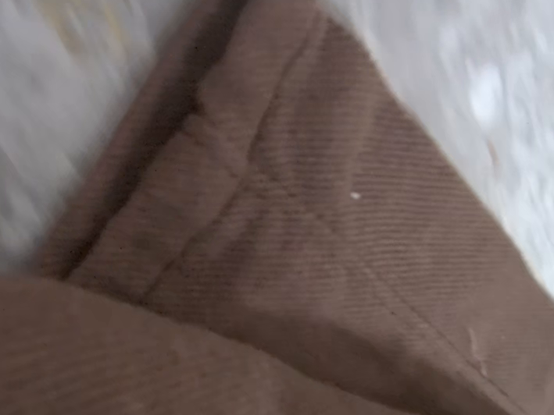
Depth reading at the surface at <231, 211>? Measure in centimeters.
9.4 centimeters

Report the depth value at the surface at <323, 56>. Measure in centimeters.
10.0 centimeters

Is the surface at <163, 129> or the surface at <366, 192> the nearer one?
the surface at <163, 129>

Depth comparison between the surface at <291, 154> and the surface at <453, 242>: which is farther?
the surface at <453, 242>

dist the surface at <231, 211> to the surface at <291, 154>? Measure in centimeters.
1.5 centimeters

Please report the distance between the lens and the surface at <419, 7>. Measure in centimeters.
11.2 centimeters

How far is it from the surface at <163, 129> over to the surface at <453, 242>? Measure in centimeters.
7.7 centimeters

